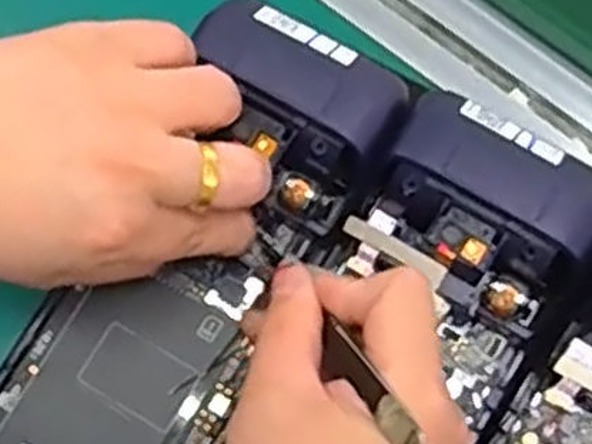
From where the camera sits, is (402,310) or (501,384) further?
(501,384)

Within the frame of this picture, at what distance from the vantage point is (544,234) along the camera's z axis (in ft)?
1.079

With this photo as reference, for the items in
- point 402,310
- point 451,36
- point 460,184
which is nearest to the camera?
point 402,310

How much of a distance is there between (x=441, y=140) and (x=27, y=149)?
0.143 meters

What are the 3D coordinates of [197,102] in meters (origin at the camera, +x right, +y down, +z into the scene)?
(-0.032, -0.038, 0.308)

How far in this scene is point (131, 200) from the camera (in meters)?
0.292

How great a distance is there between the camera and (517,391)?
1.152ft

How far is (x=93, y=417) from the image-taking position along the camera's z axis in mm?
352

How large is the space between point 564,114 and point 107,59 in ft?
0.683

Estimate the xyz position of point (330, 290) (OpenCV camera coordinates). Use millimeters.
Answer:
(11, 23, 313)

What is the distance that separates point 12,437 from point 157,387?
56 millimetres

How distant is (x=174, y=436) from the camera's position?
1.143 ft

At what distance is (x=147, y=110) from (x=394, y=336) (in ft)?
0.339

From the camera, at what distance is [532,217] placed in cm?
32.8

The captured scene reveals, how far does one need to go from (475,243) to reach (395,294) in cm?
5.3

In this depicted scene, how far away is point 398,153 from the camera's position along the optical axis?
0.338 meters

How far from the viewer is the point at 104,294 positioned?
14.22 inches

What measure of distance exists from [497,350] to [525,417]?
2.7cm

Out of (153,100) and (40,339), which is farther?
(40,339)

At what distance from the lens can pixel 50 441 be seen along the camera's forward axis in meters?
0.349

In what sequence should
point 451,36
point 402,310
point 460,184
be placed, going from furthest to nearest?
point 451,36, point 460,184, point 402,310

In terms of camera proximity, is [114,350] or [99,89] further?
[114,350]

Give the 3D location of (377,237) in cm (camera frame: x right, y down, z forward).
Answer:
(3.0, 0.6, 34.6)
